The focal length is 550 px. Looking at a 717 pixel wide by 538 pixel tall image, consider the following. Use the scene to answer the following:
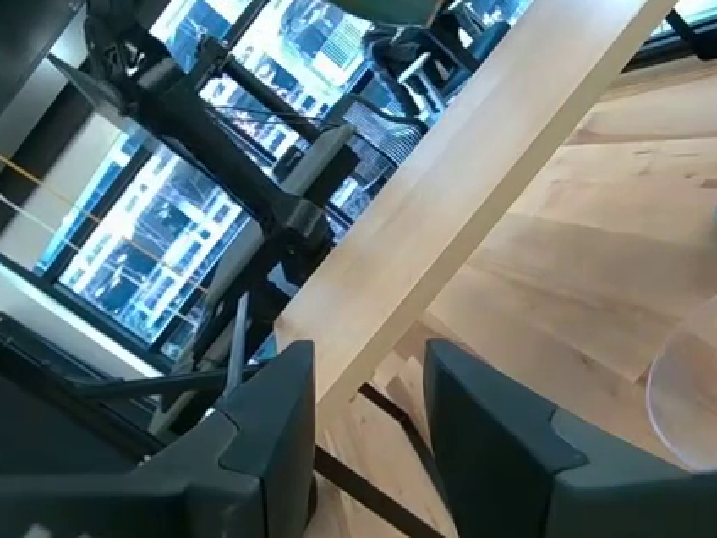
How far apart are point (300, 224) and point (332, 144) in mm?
459

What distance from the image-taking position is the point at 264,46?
344.0 centimetres

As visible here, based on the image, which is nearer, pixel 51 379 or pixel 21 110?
pixel 51 379

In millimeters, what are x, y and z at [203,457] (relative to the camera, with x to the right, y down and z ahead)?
(-17, 21, 60)

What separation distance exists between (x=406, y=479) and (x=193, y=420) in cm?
77.7

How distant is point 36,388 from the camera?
689 mm

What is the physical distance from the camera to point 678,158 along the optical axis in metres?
0.419

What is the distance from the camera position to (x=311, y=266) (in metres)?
0.747

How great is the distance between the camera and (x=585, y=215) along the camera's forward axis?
469mm

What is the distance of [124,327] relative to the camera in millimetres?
3538

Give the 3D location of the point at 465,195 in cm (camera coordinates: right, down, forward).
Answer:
(5.4, -3.7, 28.3)

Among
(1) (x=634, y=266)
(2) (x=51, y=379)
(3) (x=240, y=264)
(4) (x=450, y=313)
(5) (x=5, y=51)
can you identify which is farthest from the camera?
(5) (x=5, y=51)

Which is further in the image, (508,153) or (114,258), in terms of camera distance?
(114,258)

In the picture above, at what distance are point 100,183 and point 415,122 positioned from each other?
2.010 meters

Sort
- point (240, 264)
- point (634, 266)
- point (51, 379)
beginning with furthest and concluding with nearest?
point (240, 264), point (51, 379), point (634, 266)

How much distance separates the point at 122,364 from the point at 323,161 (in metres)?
2.875

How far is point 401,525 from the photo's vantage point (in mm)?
276

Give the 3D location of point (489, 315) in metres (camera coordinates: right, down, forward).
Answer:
(0.113, 0.041, 0.487)

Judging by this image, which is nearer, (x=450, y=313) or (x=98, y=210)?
(x=450, y=313)

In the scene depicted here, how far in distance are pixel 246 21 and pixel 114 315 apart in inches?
81.87

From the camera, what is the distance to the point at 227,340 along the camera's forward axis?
1.104 m

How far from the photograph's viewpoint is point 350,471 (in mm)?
268

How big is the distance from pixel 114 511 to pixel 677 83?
1.869 ft
